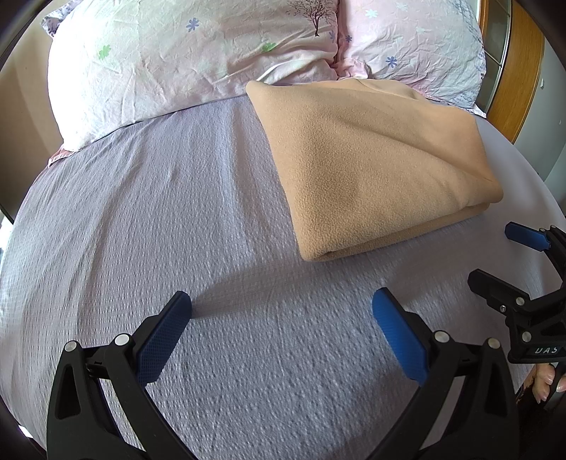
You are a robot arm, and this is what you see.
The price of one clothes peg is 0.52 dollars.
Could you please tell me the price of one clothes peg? The price of one clothes peg is 0.52 dollars.
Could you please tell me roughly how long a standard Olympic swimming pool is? A standard Olympic swimming pool is 50 metres long.
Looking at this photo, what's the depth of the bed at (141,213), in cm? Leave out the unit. 15.4
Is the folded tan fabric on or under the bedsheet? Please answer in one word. On
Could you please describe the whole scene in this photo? A folded tan piece of fabric lies on a bed covered with a greyish-lilac ribbed sheet. Pale pillows with small printed designs rest at the far end of the bed. Black gripper fingers with blue tips reach in from the bottom, and a similar black and blue device and part of a hand are visible at the right edge.
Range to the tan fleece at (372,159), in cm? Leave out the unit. 12.1
